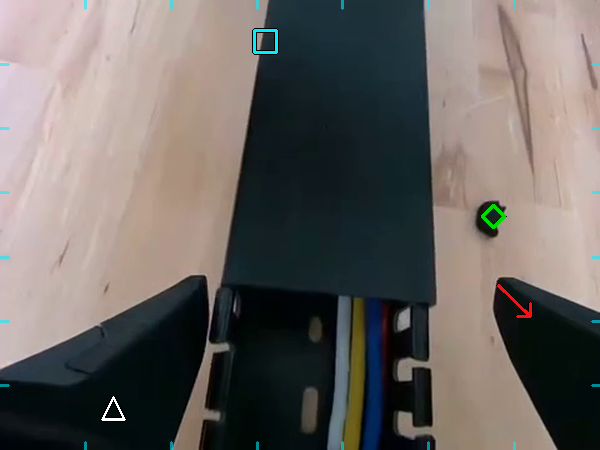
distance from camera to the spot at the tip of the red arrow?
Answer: Approximately 0.088 m.
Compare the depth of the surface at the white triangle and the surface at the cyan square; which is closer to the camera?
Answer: The surface at the white triangle.
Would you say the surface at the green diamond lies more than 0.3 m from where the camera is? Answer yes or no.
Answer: No.
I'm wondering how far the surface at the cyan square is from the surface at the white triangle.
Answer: Approximately 0.099 m.
